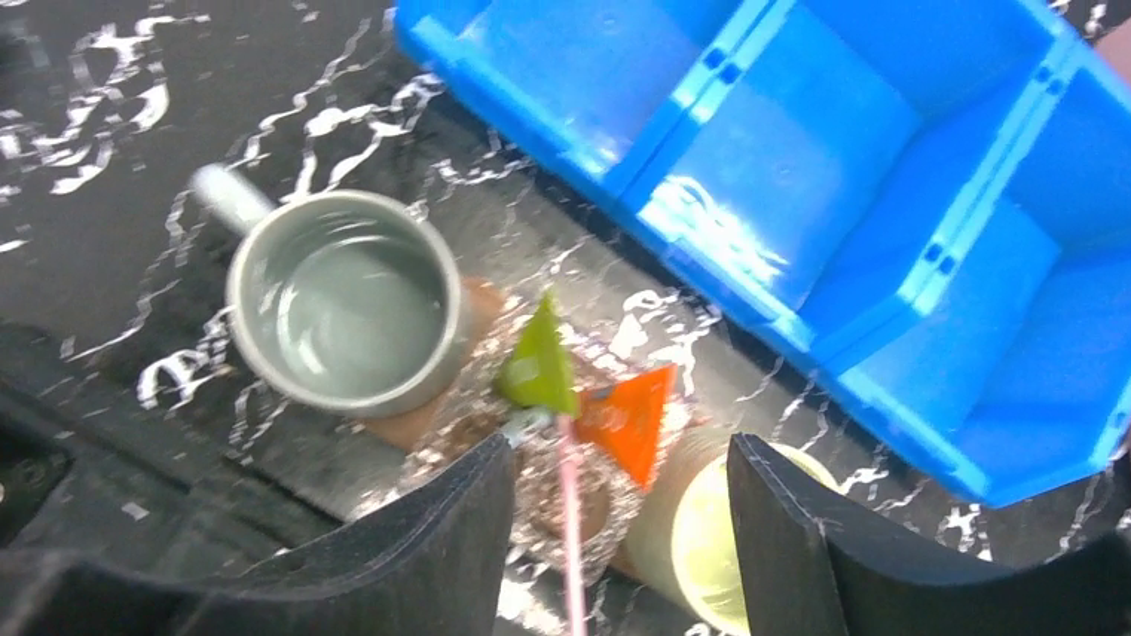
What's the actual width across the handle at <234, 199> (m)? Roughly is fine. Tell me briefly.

I'd say 0.02 metres.

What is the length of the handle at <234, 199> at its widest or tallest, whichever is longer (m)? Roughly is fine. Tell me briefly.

It comes to about 0.03 metres.

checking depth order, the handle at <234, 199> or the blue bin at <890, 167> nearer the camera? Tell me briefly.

The handle, it seems.

